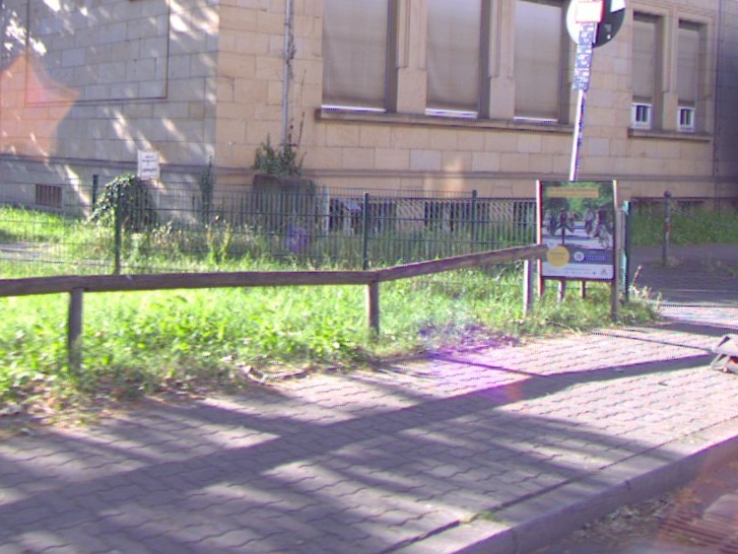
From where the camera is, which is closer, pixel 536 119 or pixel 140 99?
pixel 140 99

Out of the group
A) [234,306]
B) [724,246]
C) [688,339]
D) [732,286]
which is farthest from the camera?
[724,246]

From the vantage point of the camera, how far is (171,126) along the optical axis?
52.0 feet

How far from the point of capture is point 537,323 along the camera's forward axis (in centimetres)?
872

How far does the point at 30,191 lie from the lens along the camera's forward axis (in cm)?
1951

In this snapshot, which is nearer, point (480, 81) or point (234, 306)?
point (234, 306)

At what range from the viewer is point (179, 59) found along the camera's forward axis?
15571 mm

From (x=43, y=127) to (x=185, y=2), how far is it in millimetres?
5473

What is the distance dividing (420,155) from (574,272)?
29.2ft

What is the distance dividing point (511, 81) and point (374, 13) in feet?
12.0

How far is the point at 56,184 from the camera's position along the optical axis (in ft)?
61.4

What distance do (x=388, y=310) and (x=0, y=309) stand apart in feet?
10.1

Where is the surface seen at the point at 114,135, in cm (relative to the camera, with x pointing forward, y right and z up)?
(1715, -457, 241)

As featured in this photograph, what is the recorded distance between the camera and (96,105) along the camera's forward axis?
17588mm

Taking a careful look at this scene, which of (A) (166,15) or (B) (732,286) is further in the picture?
(A) (166,15)

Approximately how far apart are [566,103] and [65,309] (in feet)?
53.9

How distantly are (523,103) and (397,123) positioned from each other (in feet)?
13.0

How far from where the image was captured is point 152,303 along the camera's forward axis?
7246 millimetres

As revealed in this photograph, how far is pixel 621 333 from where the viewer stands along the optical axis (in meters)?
8.78

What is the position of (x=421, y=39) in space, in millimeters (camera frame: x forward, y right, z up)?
(17894, 926, 4093)

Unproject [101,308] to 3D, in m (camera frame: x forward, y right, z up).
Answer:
(6.88, -1.90, -0.23)

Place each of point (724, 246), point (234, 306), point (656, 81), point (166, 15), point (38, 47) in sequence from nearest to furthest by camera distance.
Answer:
1. point (234, 306)
2. point (166, 15)
3. point (724, 246)
4. point (38, 47)
5. point (656, 81)

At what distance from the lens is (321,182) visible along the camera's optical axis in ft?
54.1
